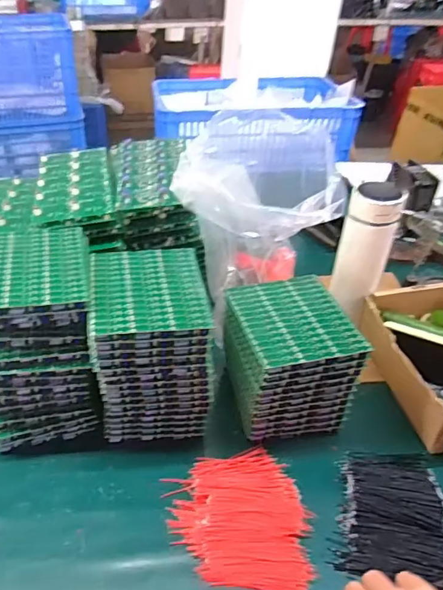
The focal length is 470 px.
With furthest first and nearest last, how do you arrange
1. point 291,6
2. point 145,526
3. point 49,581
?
point 291,6
point 145,526
point 49,581

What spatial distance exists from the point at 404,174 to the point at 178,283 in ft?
2.035

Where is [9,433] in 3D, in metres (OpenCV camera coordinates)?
(-0.249, 0.163, 0.517)

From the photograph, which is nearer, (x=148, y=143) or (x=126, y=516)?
(x=126, y=516)

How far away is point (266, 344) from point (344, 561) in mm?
234

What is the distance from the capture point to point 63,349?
49.4cm

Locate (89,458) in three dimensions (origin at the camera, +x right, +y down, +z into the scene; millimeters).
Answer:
(-165, 204, 556)

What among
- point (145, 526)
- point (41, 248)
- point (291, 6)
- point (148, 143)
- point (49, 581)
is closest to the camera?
point (49, 581)

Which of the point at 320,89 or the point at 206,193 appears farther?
the point at 320,89

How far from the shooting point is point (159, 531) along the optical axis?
0.476 m

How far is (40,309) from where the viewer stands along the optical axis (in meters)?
0.460

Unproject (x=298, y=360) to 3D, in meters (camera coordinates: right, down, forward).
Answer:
(0.081, 0.073, 0.516)

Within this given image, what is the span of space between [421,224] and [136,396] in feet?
1.908

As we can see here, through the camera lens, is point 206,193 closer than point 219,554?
No

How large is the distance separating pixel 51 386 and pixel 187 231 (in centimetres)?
29.3

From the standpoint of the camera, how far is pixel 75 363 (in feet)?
1.626

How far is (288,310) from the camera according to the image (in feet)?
1.899

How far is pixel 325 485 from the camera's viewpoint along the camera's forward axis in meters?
0.543

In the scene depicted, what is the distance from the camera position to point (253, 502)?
1.651ft

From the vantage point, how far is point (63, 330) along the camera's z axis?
0.497 m

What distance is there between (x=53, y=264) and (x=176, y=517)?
1.015ft

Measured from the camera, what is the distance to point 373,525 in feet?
1.632

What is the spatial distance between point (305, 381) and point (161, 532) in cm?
22.7
